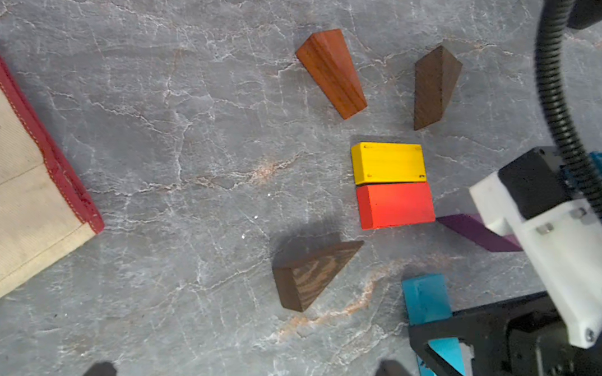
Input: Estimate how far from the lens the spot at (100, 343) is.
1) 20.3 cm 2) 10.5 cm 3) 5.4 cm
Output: 1
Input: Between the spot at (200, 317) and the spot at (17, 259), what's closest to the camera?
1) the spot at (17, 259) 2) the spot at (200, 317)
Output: 1
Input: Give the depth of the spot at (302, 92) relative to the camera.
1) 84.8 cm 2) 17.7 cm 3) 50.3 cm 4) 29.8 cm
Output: 4
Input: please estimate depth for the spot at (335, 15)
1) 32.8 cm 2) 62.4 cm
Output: 1
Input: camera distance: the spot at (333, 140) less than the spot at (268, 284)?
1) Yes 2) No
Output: 2
